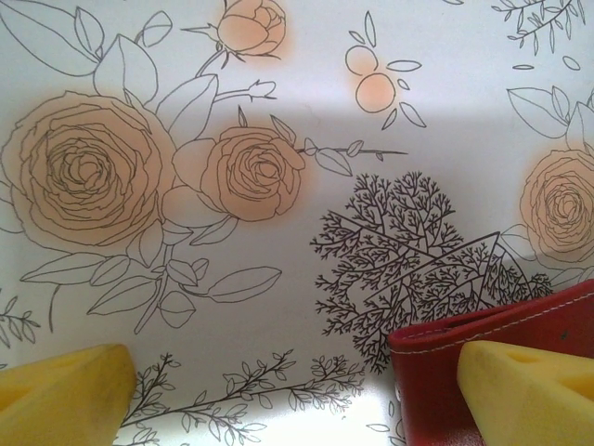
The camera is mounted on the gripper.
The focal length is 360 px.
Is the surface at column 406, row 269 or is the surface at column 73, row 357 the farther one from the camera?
The surface at column 406, row 269

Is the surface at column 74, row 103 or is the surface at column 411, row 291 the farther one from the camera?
The surface at column 411, row 291

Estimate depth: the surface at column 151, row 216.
9.4 cm

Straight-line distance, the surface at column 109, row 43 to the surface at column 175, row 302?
6.9 cm

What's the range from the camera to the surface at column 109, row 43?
9.1 cm

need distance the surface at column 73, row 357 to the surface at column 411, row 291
9.1 cm

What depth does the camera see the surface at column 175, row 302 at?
9.6 cm

